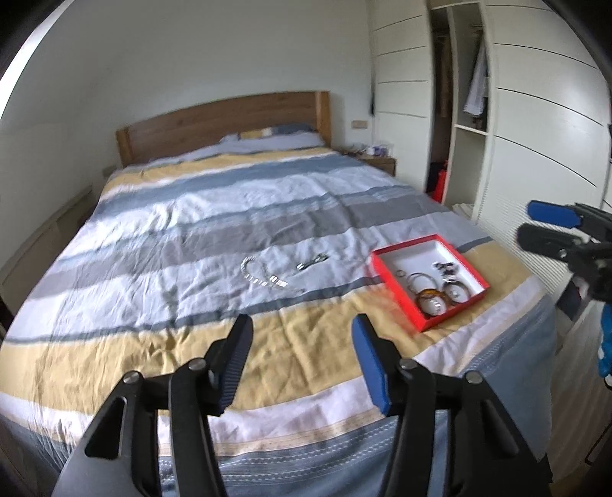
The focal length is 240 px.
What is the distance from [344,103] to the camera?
181.3 cm

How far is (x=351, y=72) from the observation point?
1.65 m

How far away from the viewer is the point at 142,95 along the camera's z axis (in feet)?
4.05

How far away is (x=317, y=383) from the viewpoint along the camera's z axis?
12.16 inches

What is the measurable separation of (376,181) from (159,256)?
0.89 m

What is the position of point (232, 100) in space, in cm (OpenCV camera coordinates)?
(-56.3, -125.4, 151.5)

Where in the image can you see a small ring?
(400,272)

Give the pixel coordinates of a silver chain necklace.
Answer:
(264, 276)

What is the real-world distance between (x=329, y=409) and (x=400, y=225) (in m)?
0.54

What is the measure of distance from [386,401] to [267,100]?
204.8 centimetres

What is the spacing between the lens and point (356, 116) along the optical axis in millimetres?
1912

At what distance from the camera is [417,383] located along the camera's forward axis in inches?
2.54

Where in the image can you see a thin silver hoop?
(420, 280)

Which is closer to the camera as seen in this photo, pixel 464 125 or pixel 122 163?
pixel 464 125

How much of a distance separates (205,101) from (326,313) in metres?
1.92

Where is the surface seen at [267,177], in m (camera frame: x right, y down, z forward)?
(-0.173, -0.394, 1.099)

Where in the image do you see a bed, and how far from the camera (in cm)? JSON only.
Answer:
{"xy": [214, 229], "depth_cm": 68.7}

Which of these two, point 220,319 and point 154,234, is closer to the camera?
point 220,319

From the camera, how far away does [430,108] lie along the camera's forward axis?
1237 millimetres

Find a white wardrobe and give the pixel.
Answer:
[543,126]

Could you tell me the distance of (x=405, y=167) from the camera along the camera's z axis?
1744 millimetres

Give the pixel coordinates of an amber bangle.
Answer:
[431, 299]

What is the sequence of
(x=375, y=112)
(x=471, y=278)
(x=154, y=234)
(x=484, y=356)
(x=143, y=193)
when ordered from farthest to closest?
(x=375, y=112) → (x=143, y=193) → (x=154, y=234) → (x=471, y=278) → (x=484, y=356)
